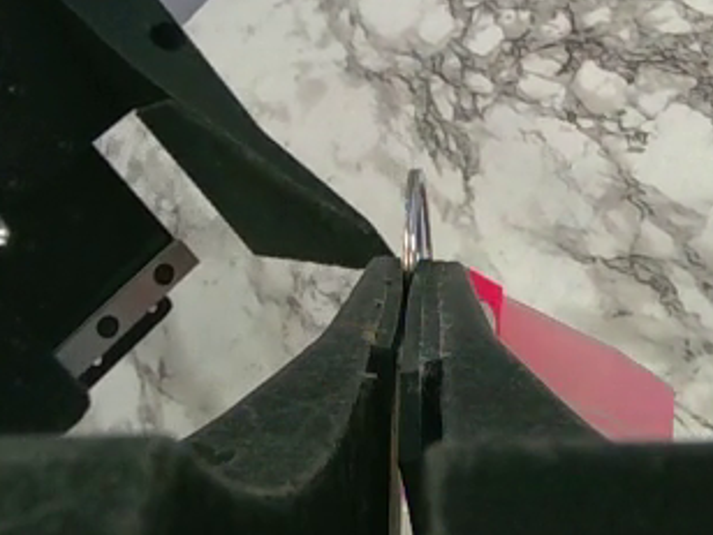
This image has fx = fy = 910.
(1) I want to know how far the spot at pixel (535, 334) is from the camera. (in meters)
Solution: Along the camera's viewing axis, the spot at pixel (535, 334) is 0.177 meters out.
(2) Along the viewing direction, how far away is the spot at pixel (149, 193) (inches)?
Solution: Relative to the camera, the spot at pixel (149, 193) sits at a depth of 24.7 inches.
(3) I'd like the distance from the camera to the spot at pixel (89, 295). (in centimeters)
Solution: The camera sees the spot at pixel (89, 295) at a depth of 25.1 centimeters.
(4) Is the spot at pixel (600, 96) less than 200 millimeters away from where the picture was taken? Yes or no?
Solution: no
